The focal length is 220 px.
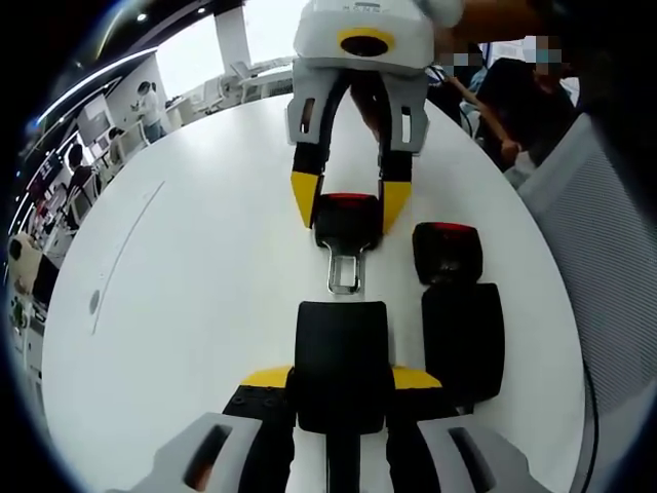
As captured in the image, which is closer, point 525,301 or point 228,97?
point 525,301

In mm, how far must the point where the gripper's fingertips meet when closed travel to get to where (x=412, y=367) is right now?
46

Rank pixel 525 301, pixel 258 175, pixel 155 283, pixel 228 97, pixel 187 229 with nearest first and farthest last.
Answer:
pixel 525 301, pixel 155 283, pixel 187 229, pixel 258 175, pixel 228 97

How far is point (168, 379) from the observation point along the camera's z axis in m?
0.119

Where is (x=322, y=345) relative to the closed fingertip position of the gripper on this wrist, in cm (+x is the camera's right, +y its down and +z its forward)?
(-1.2, -1.6, -0.7)

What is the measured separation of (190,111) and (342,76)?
3.921 metres

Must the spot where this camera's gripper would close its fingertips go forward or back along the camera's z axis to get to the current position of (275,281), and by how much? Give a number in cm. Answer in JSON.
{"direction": "forward", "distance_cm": 4.9}

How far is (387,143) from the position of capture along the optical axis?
140 mm

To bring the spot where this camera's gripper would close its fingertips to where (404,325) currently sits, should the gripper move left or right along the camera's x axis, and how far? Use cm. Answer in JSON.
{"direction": "right", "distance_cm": 4.2}

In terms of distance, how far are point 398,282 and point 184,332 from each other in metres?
0.180

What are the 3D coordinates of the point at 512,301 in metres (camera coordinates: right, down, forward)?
(0.149, 0.033, 0.143)

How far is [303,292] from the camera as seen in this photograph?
159mm

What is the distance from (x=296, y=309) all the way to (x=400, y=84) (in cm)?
17.9

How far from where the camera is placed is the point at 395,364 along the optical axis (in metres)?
0.128

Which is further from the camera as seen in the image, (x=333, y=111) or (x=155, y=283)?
(x=155, y=283)

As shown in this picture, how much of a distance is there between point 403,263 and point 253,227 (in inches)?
5.57

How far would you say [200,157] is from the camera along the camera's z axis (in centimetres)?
30.7

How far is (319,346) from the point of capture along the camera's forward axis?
108mm

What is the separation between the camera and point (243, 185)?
236 millimetres

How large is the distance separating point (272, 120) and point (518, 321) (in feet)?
1.659

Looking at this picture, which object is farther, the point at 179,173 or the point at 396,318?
the point at 179,173

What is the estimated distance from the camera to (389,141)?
13.8cm

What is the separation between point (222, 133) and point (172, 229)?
0.304 metres

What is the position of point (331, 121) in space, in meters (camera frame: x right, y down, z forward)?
(-0.007, -0.109, 0.143)

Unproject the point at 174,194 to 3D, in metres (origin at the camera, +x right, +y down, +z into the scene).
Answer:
(-0.251, -0.105, 0.249)

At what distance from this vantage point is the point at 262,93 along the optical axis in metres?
1.711

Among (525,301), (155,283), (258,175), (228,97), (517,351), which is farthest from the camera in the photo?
(228,97)
